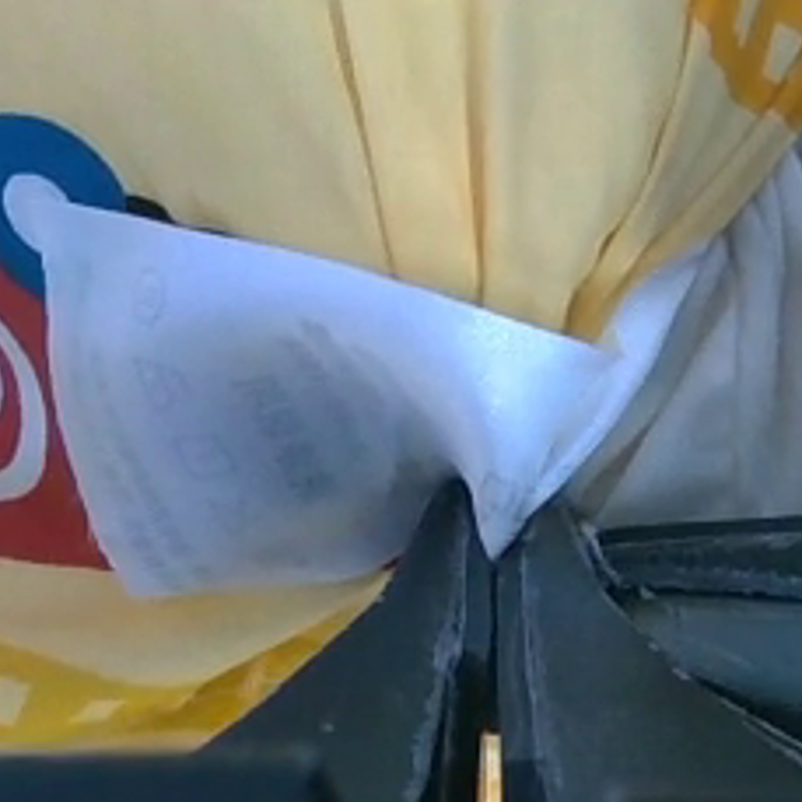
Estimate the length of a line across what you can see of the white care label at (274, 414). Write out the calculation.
Real size ≈ 5.2 cm
Opposite edges: (53, 391), (593, 449)
Size in pixels = √((593 - 53)² + (449 - 391)²) = 543 px
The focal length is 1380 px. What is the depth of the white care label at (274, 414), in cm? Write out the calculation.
Distance from the camera = focal length · real size / size in pixels = 1380 · 5.2 / 543 = 13.2 cm
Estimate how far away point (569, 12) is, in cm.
12.1
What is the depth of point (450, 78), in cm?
12.0
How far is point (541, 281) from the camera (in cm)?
12.3
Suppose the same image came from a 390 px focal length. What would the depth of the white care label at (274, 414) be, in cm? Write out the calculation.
Distance from the camera = focal length · real size / size in pixels = 390 · 5.2 / 543 = 3.7 cm
